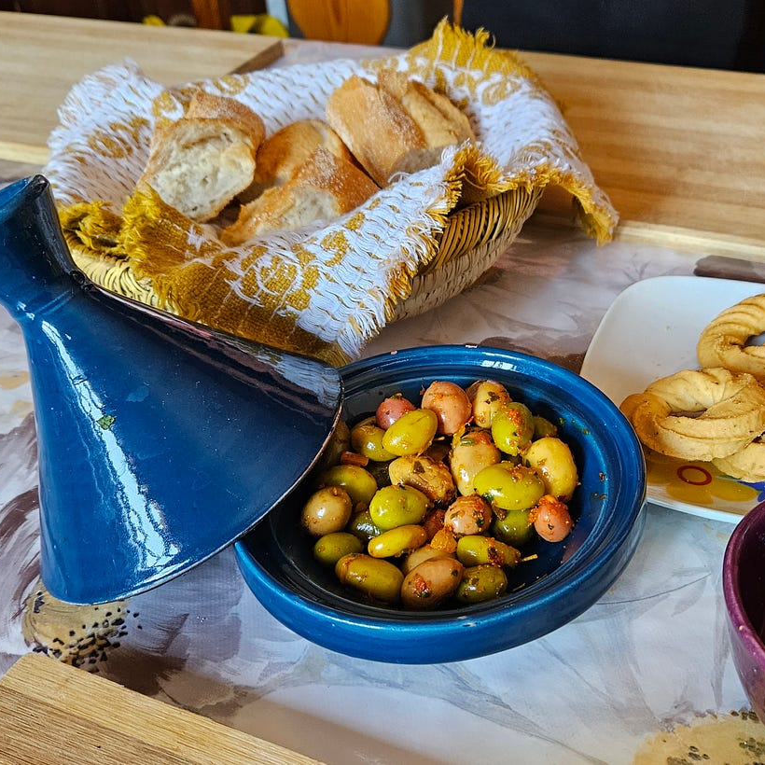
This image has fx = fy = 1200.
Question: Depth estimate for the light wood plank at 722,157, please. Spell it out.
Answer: twenty-nine inches

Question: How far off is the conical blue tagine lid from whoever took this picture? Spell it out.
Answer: sixteen inches

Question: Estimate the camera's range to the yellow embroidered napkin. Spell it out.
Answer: twenty-one inches

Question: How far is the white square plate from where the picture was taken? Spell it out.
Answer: twenty-two inches

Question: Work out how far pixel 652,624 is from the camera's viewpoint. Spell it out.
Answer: seventeen inches

